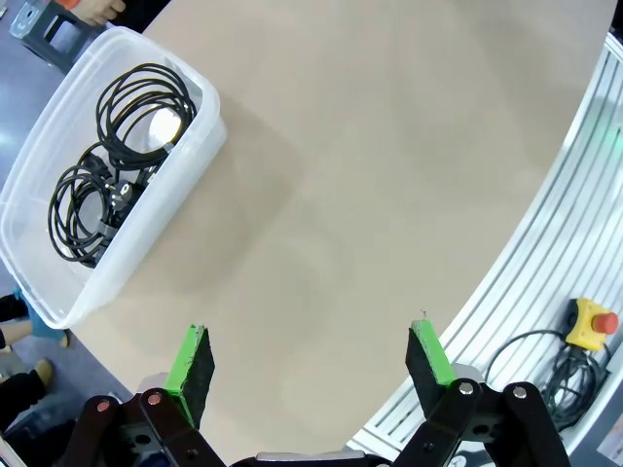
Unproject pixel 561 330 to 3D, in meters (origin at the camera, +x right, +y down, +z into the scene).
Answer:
(0.461, 0.166, 0.519)

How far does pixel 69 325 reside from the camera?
0.326 meters

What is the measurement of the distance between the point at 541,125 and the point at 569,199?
22.3 centimetres

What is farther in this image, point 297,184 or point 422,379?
point 297,184

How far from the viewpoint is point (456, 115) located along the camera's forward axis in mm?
398

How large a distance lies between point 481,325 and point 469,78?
0.389m

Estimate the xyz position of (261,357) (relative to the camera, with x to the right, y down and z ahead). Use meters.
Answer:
(-0.061, 0.146, 0.420)

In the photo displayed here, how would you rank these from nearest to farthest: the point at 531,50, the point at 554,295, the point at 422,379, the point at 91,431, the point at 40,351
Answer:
the point at 91,431
the point at 422,379
the point at 531,50
the point at 554,295
the point at 40,351

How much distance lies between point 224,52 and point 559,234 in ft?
2.034

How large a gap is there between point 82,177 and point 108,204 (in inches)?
3.06

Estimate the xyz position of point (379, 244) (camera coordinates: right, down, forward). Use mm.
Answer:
(80, 6, 407)

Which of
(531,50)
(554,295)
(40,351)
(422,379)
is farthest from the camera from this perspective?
(40,351)

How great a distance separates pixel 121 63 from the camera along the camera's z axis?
1.205ft

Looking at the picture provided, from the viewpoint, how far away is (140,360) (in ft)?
1.432

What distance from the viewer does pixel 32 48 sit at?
1106mm

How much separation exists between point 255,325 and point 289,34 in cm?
38.2

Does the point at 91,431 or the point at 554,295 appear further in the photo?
the point at 554,295

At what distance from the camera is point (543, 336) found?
1.716 feet

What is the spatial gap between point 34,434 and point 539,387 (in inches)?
96.16

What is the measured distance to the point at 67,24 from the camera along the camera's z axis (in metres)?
1.370

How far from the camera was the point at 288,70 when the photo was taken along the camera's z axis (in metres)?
0.418

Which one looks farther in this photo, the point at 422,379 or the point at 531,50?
the point at 531,50

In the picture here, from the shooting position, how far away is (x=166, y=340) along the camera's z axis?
0.432m
